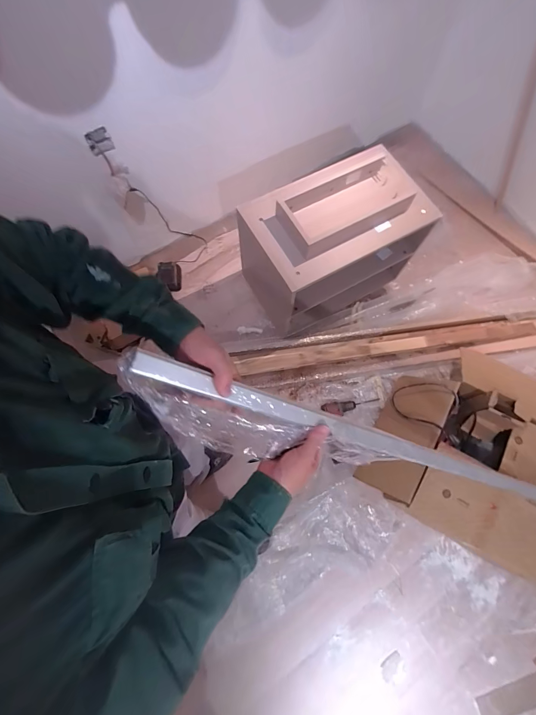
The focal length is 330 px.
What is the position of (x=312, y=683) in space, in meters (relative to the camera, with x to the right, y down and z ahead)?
(0.154, 1.096, 1.109)

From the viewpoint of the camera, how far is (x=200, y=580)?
390 millimetres

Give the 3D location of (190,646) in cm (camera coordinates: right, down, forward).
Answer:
(-8.3, 31.0, 35.6)

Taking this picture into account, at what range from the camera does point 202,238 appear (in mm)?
1588

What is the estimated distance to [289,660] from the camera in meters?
1.120

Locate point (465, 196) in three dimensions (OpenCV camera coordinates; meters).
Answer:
(0.988, -0.807, 1.625)

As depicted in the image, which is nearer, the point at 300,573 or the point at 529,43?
the point at 300,573

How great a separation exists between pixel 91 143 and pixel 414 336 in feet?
4.395

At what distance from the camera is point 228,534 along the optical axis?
42.3 cm

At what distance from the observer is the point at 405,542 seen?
1.232m

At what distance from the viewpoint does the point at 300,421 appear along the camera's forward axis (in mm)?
495

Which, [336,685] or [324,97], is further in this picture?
[324,97]

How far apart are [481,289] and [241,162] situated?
129.4 cm

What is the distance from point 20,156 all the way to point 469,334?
1.723m

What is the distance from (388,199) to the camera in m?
1.036

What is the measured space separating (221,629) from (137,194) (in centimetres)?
154.1

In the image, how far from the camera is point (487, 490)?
1.065 meters

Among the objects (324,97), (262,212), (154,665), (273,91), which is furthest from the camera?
(324,97)

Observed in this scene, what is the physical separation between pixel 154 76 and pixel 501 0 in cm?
145.0

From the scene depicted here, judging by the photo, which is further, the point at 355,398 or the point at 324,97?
the point at 324,97

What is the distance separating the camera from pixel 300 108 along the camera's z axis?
1591 millimetres

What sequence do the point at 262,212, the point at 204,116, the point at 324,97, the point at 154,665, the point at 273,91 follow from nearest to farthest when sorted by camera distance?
the point at 154,665 < the point at 262,212 < the point at 204,116 < the point at 273,91 < the point at 324,97

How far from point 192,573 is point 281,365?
0.957 metres
